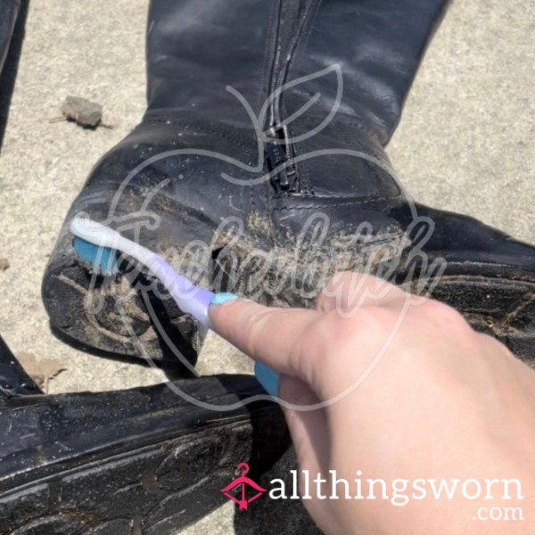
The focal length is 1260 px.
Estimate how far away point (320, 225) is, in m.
0.73
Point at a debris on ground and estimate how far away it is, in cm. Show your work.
Position in the image: (41, 369)
Opposite edges: (17, 358), (58, 374)
Apparent size = sqrt((58 - 17)^2 + (374 - 358)^2) = 44 px
Real size ≈ 2.7 cm
Distance = focal length * real size / apparent size = 1260 * 2.7 / 44 = 77.3 cm
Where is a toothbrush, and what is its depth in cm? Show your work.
Position in the image: (106, 257)
Opposite edges: (70, 225), (208, 307)
Apparent size = sqrt((208 - 70)^2 + (307 - 225)^2) = 161 px
Real size ≈ 8.7 cm
Distance = focal length * real size / apparent size = 1260 * 8.7 / 161 = 68.1 cm
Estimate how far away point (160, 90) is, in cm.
82.5
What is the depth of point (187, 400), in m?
0.66
